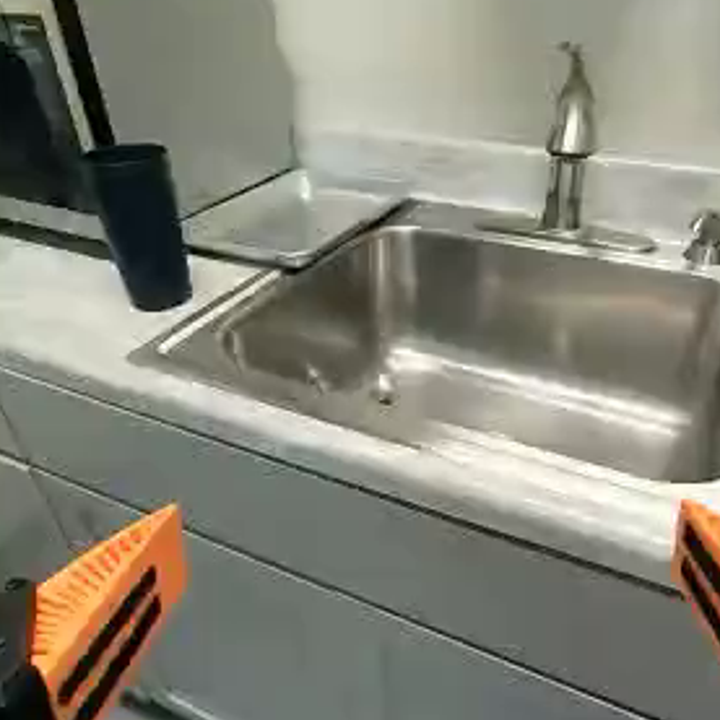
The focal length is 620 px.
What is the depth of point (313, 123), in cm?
102.7
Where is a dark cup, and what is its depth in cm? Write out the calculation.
Position in the image: (141, 224)
Edge pixels: (107, 236), (177, 214)
Size in the image = √((177 - 107)² + (236 - 214)²) = 73 px
Real size ≈ 7.3 cm
Depth = focal length · real size / size in the image = 620 · 7.3 / 73 = 62.0 cm
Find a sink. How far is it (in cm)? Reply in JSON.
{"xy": [502, 341], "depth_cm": 90.0}
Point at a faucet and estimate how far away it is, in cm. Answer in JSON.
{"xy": [570, 149], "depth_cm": 77.4}
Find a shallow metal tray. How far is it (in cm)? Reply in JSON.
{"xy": [253, 232], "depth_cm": 87.3}
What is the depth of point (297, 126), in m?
1.034
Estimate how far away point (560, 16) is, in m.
0.812
